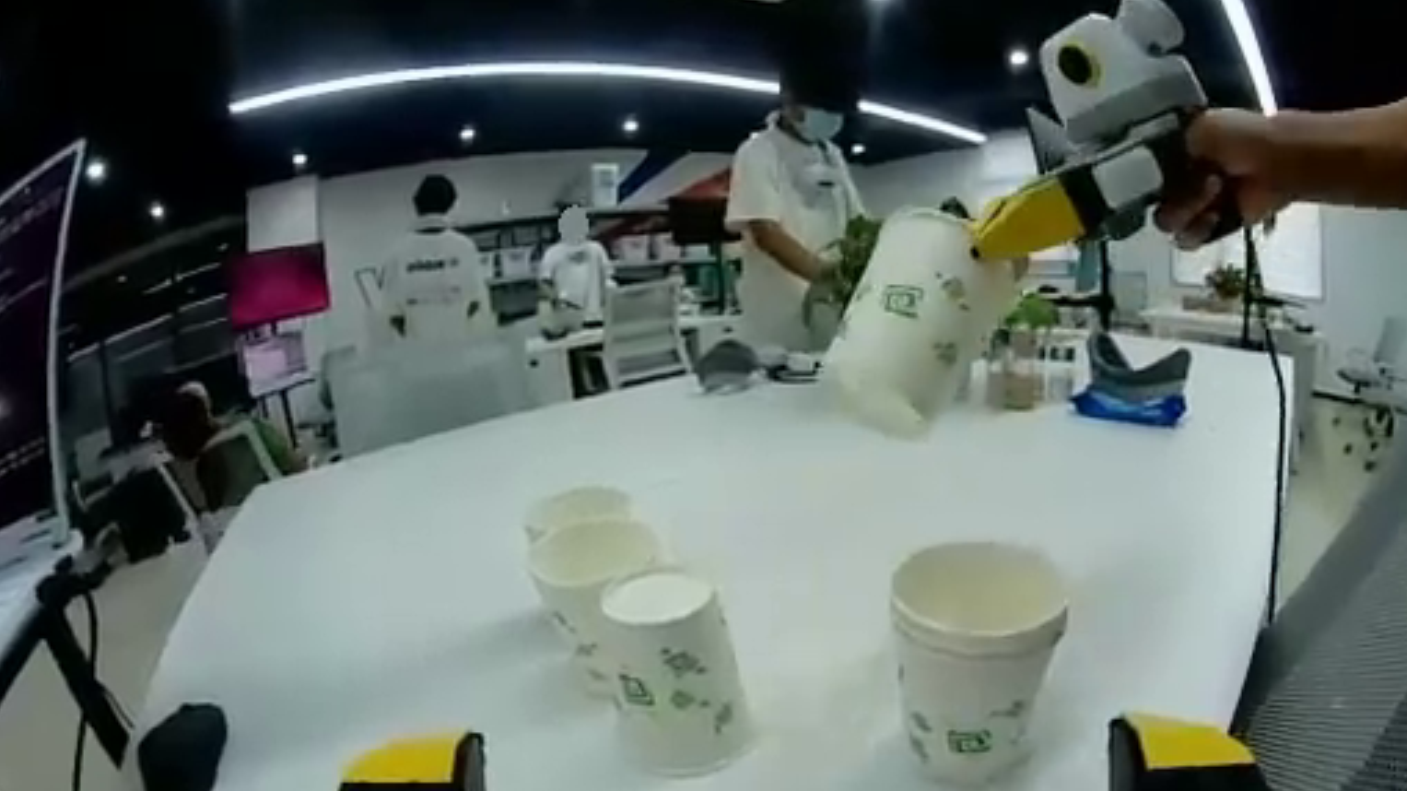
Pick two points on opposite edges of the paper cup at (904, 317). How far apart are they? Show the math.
Physical size ≈ 5.6 cm
Opposite edges: (855, 296), (977, 349)
Size in pixels = sqrt((977 - 855)^2 + (349 - 296)^2) = 133 px
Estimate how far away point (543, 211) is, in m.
4.84
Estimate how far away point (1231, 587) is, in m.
0.33
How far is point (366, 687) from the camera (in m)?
0.29
